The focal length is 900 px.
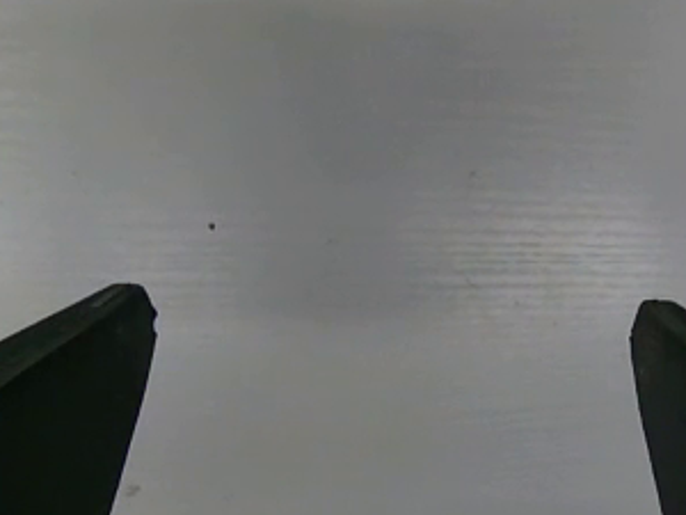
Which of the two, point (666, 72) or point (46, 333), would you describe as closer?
point (46, 333)

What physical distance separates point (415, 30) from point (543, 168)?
0.192 feet

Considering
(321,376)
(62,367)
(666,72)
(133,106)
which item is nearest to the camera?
(62,367)

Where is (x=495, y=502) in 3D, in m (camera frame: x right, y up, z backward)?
(0.054, -0.086, -0.316)

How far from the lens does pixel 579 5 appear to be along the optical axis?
247 millimetres

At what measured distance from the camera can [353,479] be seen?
0.30 metres

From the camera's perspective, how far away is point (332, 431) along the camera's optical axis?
290 millimetres

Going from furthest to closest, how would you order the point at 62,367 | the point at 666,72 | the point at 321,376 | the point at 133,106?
the point at 321,376
the point at 666,72
the point at 133,106
the point at 62,367

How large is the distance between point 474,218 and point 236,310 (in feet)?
0.25

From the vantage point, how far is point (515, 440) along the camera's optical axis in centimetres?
30.6

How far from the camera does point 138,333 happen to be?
15.2 centimetres

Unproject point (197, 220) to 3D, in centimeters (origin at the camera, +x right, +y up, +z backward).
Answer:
(-4.0, 1.0, -25.4)

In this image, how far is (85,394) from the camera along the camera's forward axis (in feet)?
0.42

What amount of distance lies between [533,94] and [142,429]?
153 mm

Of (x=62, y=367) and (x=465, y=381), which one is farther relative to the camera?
(x=465, y=381)

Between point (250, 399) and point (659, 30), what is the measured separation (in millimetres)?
165

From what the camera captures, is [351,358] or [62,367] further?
[351,358]

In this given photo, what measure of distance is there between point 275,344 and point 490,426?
8.1 centimetres

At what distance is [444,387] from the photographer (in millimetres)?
292

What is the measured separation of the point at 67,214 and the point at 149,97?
1.53 inches

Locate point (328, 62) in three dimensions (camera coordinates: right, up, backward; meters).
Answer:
(-0.004, 0.052, -0.242)

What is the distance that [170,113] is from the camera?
0.24 metres

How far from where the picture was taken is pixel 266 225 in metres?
0.26
